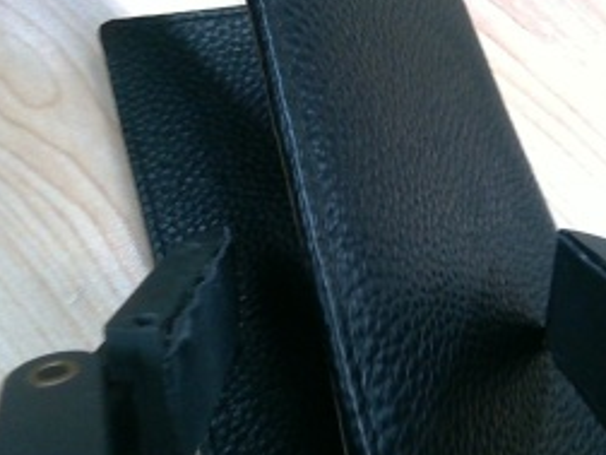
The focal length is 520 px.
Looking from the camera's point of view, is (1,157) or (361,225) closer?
(361,225)

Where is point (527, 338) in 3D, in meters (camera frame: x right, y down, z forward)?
(0.040, 0.020, 0.089)

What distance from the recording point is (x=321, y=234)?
0.08 meters

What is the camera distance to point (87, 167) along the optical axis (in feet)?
0.42

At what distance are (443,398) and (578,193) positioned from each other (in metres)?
0.10

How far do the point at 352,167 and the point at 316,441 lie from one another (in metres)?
0.05

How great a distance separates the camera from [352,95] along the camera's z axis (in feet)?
0.29

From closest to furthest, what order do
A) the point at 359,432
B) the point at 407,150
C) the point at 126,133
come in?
the point at 359,432, the point at 407,150, the point at 126,133

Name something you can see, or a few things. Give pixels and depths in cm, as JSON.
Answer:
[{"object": "raised wallet", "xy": [405, 184], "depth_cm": 8.7}]

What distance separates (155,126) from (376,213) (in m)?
0.06

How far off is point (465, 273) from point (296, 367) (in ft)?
0.12

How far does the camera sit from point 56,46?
13.8 cm

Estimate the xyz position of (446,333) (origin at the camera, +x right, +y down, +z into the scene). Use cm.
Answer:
(2.3, 1.7, 8.0)

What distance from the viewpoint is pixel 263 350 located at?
98 millimetres

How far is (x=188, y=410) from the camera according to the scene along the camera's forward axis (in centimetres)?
6.7

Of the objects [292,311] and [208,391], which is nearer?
[208,391]

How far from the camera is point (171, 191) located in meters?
0.11

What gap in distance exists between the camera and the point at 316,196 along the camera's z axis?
7.7 centimetres
